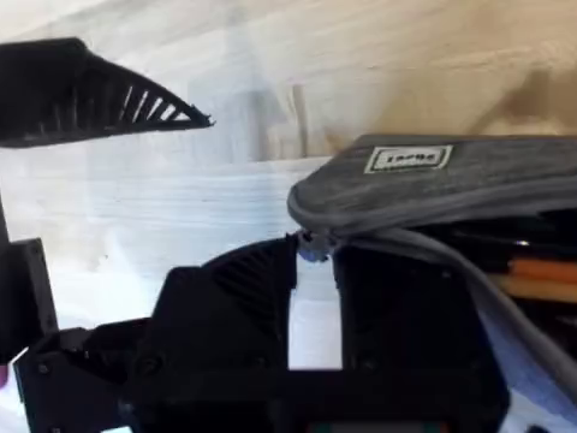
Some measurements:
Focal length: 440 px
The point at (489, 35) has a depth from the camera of 211 mm.
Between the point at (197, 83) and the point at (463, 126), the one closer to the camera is the point at (463, 126).
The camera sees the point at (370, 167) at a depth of 210 mm.
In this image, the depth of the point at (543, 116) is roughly 203 mm.
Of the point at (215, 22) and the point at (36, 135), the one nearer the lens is the point at (36, 135).
